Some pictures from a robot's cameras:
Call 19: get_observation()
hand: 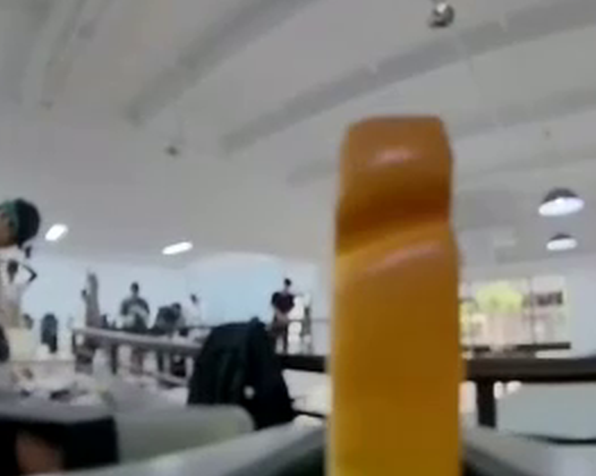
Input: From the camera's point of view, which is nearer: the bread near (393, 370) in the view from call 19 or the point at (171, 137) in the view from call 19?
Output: bread near (393, 370) in the view from call 19
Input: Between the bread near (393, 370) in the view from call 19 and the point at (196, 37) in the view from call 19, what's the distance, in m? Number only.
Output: 3.58
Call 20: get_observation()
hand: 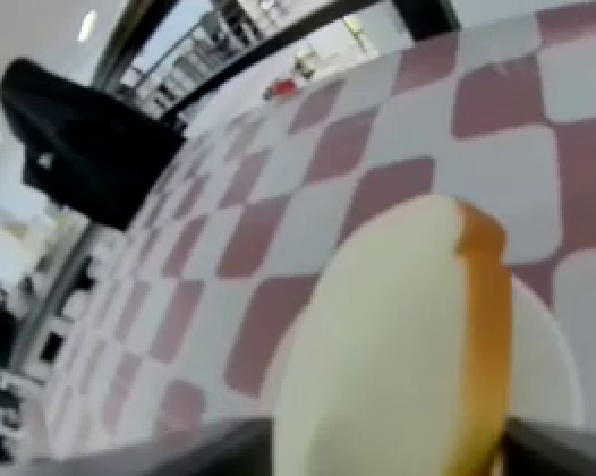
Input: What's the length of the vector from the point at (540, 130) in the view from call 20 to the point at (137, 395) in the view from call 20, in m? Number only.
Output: 0.38
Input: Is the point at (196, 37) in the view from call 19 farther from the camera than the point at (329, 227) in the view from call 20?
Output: Yes
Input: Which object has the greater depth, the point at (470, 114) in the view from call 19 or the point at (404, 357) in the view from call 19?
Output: point at (470, 114) in the view from call 19
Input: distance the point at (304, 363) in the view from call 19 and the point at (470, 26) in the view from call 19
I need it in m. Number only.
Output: 3.17
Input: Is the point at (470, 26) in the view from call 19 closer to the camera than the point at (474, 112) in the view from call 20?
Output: No
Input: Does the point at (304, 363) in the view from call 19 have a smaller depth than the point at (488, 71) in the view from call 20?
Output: No
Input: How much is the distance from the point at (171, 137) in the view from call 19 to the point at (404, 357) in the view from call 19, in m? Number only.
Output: 5.09
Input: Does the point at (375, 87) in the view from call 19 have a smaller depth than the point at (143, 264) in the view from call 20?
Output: No
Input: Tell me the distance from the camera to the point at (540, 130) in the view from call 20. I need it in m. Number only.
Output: 0.16
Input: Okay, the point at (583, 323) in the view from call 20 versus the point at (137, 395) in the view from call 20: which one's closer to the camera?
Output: point at (583, 323) in the view from call 20
